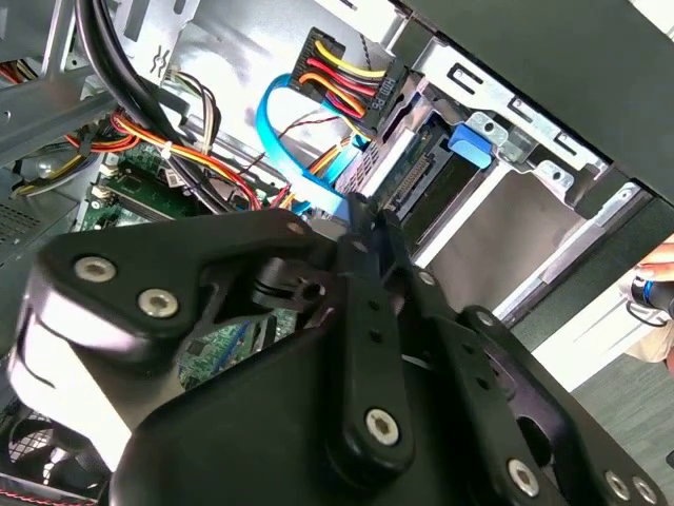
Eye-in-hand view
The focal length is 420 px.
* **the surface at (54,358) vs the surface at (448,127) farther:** surface at (448,127)
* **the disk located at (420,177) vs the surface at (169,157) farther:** surface at (169,157)
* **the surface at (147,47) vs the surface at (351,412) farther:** surface at (147,47)
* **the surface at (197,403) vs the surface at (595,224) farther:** surface at (595,224)
